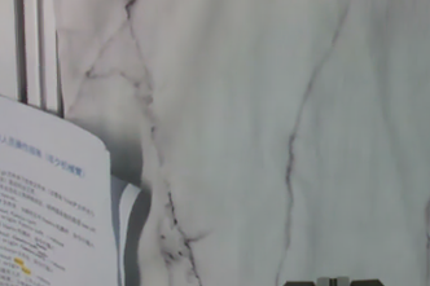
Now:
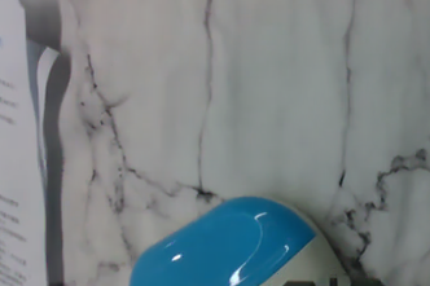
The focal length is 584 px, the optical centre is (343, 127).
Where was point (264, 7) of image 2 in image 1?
[346, 171]
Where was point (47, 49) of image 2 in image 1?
[129, 185]
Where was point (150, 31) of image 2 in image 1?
[232, 179]
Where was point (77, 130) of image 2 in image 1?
[155, 258]
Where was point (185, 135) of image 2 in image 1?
[263, 274]
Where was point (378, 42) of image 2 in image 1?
out of view
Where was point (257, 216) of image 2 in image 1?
out of view
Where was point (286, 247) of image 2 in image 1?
out of view
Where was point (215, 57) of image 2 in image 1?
[295, 209]
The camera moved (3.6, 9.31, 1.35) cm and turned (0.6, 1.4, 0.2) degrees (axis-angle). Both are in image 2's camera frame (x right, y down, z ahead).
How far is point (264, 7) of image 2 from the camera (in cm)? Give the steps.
In image 1: (346, 171)
Lens distortion: small
Corrected for the turn = (346, 171) rotated by (-0.6, -1.4, -0.2) degrees = (332, 177)
Disparity in y = 177 − 7 = 170 px
Pixels from centre = 177 − 127 = 50 px
Depth = (focal length × move down − pixels from centre × move ahead) ÷ disparity = (584 × 9.31 − 50 × 1.35) ÷ 170 = (5437.04 − 67.5) ÷ 170 = 5369.54 ÷ 170 = 31.6 cm
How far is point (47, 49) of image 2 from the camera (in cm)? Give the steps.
In image 1: (129, 185)
Lens distortion: small
Corrected for the turn = (129, 185) rotated by (-0.6, -1.4, -0.2) degrees = (113, 193)
Disparity in y = 193 − 49 = 144 px
Pixels from centre = 193 − 127 = 66 px
Depth = (focal length × move down − pixels from centre × move ahead) ÷ disparity = (584 × 9.31 − 66 × 1.35) ÷ 144 = (5437.04 − 89.1) ÷ 144 = 5347.94 ÷ 144 = 37.1 cm
